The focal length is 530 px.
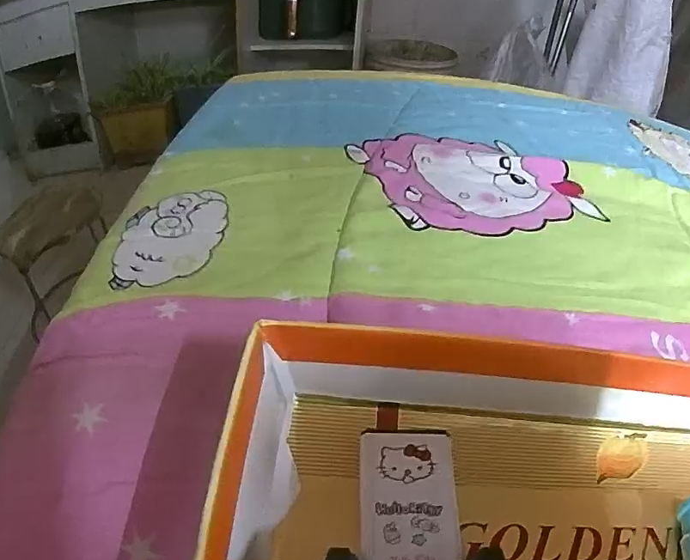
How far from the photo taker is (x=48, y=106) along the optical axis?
155.9 cm

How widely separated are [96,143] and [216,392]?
1.68 metres

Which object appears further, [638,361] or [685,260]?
[685,260]

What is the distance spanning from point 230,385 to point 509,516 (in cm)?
9.4

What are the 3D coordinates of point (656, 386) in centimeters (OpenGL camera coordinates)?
(9.3, -2.8, -13.7)

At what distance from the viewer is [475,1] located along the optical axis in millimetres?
1613

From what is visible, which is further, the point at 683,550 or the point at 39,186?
the point at 39,186

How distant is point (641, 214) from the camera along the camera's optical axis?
10.09 inches

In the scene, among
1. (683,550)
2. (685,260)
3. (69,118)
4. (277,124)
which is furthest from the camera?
(69,118)

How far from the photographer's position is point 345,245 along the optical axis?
0.22m

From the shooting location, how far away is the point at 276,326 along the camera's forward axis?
139mm

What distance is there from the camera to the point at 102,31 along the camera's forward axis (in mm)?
1427

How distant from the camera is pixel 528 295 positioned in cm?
20.1

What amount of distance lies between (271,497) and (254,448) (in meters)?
0.02

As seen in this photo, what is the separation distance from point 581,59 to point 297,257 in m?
1.26

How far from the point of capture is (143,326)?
0.19m

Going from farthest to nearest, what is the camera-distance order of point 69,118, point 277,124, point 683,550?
1. point 69,118
2. point 277,124
3. point 683,550

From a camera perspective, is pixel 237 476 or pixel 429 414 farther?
pixel 429 414

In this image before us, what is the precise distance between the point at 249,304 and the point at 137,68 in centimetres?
174.6

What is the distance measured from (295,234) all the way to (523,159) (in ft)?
0.47

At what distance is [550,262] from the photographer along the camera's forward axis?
219mm

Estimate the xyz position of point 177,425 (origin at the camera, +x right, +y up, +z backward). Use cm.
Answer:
(-5.2, -4.2, -15.2)

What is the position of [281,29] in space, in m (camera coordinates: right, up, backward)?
(-0.202, 0.742, -1.416)
